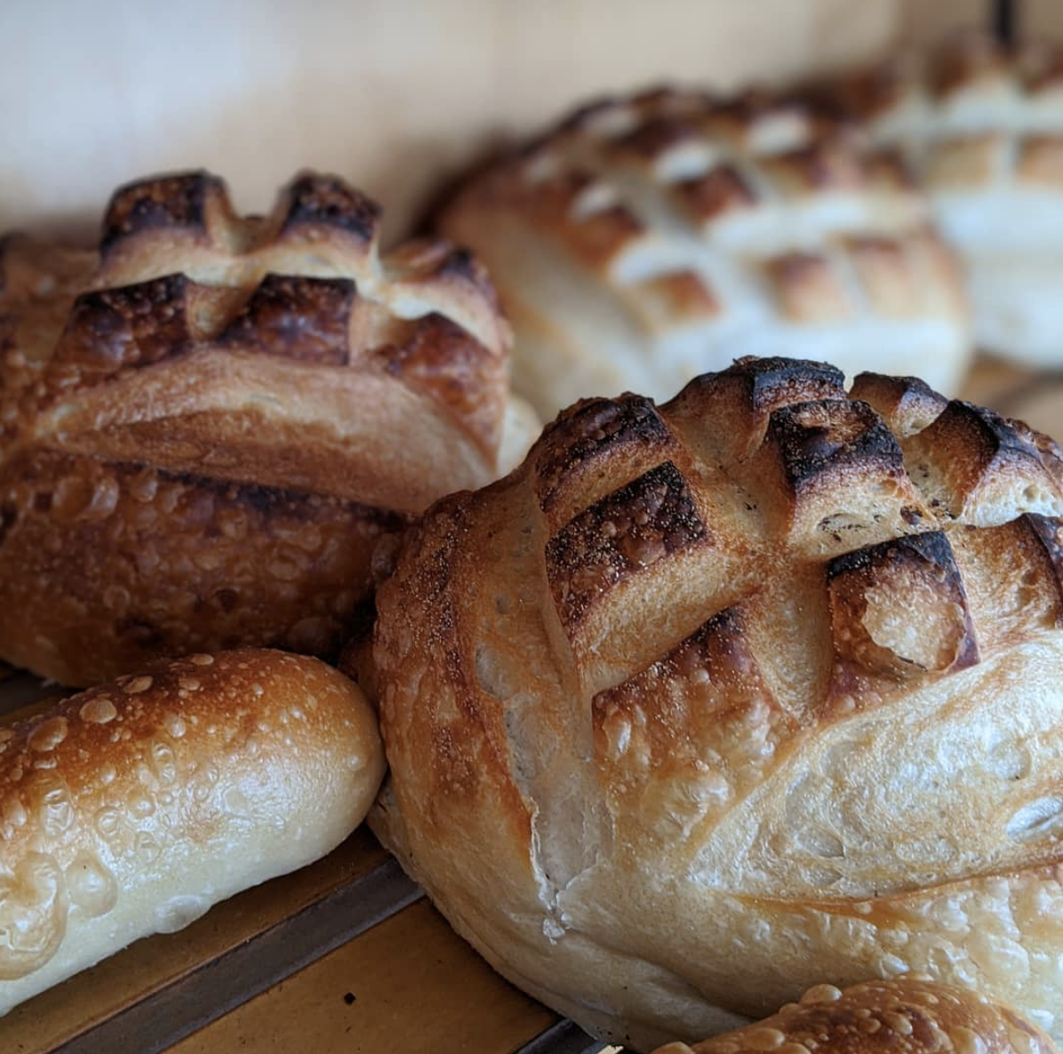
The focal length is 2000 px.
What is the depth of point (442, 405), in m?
0.602
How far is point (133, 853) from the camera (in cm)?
49.4
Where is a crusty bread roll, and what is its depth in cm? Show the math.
Position in the image: (708, 251)
Edge pixels: (444, 231), (955, 269)
Size in the image = sqrt((955 - 444)**2 + (269 - 231)**2) = 512 px
Real size ~ 20.0 cm
Depth = focal length * real size / size in the image = 2000 * 20.0 / 512 = 78.1 cm
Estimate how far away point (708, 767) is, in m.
0.471
